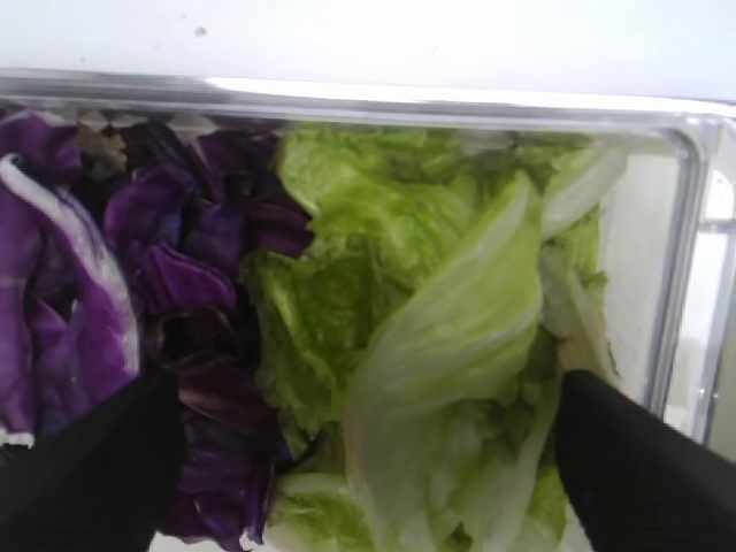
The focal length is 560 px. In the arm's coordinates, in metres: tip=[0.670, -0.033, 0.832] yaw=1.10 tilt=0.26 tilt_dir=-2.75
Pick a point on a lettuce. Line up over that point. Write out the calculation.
Lettuce: at (437, 346)
Spot straight below the gripper: (370, 413)
Error right in the image ≈ 0.015 m
Error up in the image ≈ 0.018 m
Image right, in the arm's axes = (cos(yaw), sin(yaw)) = (cos(1.10), sin(1.10)) = (0.454, 0.891)
Image up, in the arm's axes = (-sin(yaw), cos(yaw)) = (-0.891, 0.454)
Move = error right × image right + error up × image up = 0.015 × (0.454, 0.891) + 0.018 × (-0.891, 0.454) = (-0.009, 0.022) m
New position = tip + move = (0.670, -0.033) + (-0.009, 0.022) = (0.661, -0.011) m
Length of the move = √((-0.009)² + 0.022²) = 0.024 m
Lined up to begin with (within 0.02 m)? 0.024 ≥ 0.02, so no
